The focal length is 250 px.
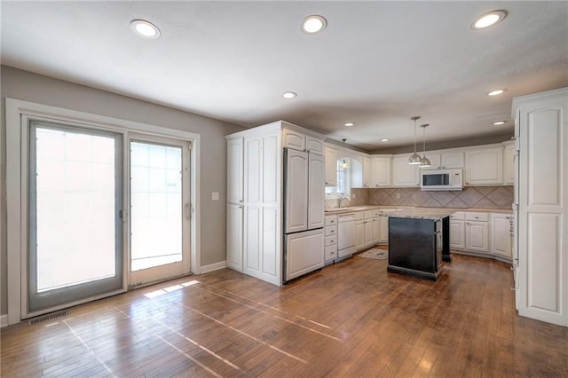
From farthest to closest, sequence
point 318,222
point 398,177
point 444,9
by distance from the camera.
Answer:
1. point 398,177
2. point 318,222
3. point 444,9

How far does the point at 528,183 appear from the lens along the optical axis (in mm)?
2584

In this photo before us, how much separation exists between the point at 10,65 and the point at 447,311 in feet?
16.7

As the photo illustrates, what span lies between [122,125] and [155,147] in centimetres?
52

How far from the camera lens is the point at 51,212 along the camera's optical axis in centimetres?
273

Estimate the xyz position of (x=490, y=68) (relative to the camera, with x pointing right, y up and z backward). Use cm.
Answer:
(201, 117, -244)

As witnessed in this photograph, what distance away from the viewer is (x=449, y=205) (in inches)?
230

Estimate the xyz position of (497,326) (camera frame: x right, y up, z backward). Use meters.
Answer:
(2.05, -1.32, -2.40)

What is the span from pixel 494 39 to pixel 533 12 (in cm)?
29

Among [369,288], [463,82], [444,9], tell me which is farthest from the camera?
[369,288]

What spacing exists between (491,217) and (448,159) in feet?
4.83

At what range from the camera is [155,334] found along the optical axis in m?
2.31

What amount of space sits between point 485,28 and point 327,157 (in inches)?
127

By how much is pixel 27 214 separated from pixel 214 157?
7.64 ft

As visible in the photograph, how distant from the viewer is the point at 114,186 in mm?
3188

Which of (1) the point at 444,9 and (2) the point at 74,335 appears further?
(2) the point at 74,335

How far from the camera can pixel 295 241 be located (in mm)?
3734

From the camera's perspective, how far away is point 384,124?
4.48 m

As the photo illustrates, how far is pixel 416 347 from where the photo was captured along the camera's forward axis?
2.08 meters

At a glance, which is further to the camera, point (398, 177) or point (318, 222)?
point (398, 177)

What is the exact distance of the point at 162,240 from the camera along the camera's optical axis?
3.68 meters

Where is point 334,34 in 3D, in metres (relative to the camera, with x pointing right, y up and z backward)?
(0.38, 1.18, -1.90)

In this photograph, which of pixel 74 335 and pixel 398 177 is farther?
pixel 398 177
